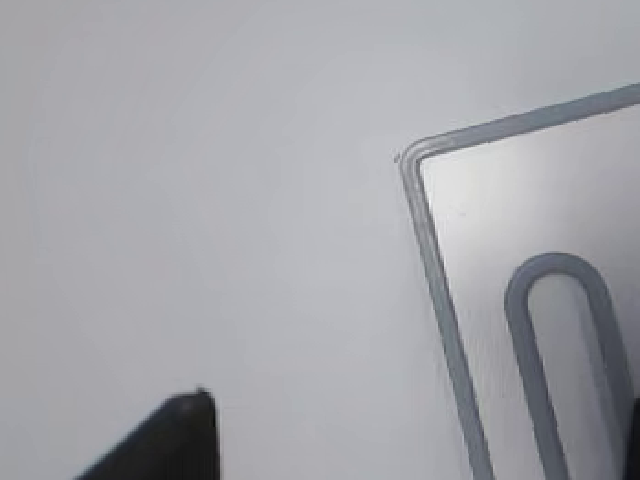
### Tell me how far into the scene the spot at [110, 209] sits, measured from the camera.
(1) 72 cm
(2) 39 cm
(2) 39 cm

### How far into the scene is the spot at [121, 350], counting from the camera?
(1) 64 cm
(2) 39 cm
(2) 39 cm

### What distance separates the spot at [48, 462] from the camera?
(1) 17 cm
(2) 40 cm
(3) 26 cm
(2) 40 cm

